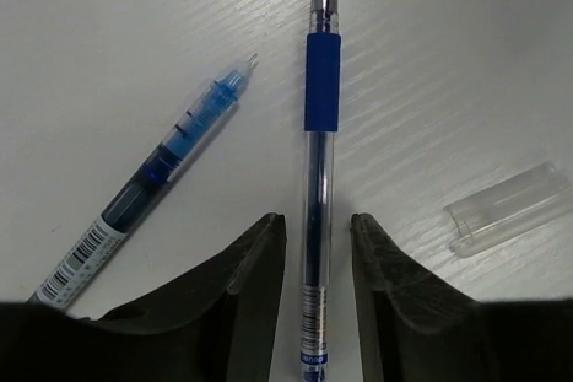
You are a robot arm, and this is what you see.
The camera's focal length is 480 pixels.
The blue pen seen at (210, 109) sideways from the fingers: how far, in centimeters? 3.0 cm left to line up with the blue pen seen at (210, 109).
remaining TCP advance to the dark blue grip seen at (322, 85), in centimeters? Around 2.8 cm to go.
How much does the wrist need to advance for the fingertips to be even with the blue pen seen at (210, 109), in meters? 0.021 m in the pointing direction.
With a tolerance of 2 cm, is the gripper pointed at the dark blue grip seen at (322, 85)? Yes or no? no
